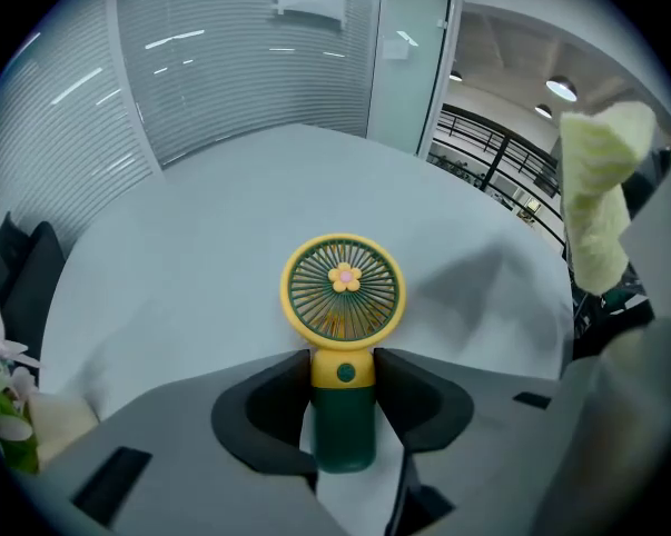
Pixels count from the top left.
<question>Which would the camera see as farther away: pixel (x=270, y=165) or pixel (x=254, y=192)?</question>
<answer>Of pixel (x=270, y=165) and pixel (x=254, y=192), the more remote from the camera is pixel (x=270, y=165).</answer>
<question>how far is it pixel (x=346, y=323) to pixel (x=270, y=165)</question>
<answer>Pixel (x=270, y=165) lies at a distance from pixel (x=346, y=323) of about 35.1 centimeters.</answer>
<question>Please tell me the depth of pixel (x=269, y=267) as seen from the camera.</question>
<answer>Pixel (x=269, y=267) sits 15.6 centimeters from the camera.</answer>
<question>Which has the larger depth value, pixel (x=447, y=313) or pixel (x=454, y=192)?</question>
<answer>Of pixel (x=447, y=313) and pixel (x=454, y=192), the more remote from the camera is pixel (x=454, y=192).</answer>
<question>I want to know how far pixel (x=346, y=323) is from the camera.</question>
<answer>The camera is separated from pixel (x=346, y=323) by 9.5 centimeters.</answer>
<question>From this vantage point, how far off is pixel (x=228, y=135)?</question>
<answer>The estimated depth of pixel (x=228, y=135) from the camera is 49.6 centimeters.</answer>
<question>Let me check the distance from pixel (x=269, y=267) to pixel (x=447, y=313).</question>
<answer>distance from pixel (x=269, y=267) to pixel (x=447, y=313) is roughly 17.1 centimeters</answer>
